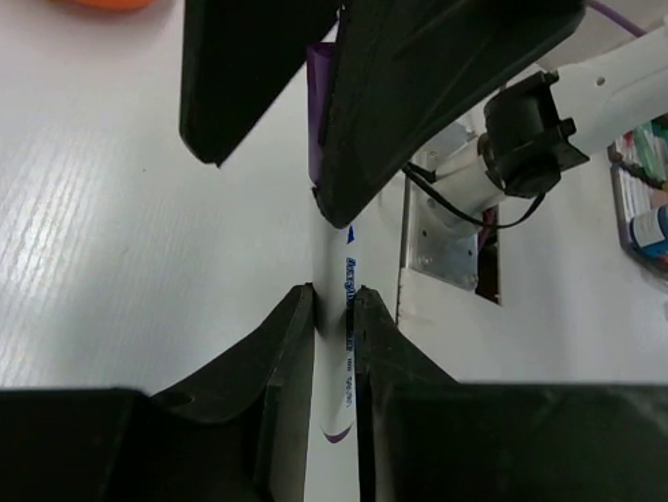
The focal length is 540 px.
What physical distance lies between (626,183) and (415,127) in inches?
30.47

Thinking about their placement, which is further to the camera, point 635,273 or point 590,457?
point 635,273

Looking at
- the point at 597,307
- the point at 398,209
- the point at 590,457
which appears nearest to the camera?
the point at 590,457

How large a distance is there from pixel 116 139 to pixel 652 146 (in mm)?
812

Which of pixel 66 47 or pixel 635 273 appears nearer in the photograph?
pixel 66 47

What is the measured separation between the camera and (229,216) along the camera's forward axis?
1.384 feet

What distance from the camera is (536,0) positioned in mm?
123

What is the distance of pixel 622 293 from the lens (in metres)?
0.686

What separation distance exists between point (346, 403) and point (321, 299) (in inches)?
1.52

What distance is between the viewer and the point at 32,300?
33.2 centimetres

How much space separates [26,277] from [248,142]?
0.654ft

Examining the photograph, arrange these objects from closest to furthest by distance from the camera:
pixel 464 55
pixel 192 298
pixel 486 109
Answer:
pixel 464 55 < pixel 192 298 < pixel 486 109

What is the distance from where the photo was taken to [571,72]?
402 mm

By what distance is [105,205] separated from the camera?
1.227 ft

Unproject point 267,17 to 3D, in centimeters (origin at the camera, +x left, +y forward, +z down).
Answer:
(1.7, 13.4, -5.9)

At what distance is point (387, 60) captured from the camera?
10.0 cm

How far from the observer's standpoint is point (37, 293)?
0.334 m

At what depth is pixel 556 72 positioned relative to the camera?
410 millimetres

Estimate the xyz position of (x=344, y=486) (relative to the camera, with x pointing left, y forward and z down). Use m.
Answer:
(-0.008, 0.399, 0.173)

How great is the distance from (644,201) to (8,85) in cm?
79.8

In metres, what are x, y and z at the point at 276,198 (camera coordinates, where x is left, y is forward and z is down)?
(0.048, 0.451, -0.044)

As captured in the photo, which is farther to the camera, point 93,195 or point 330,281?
point 93,195

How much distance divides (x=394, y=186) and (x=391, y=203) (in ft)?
0.071
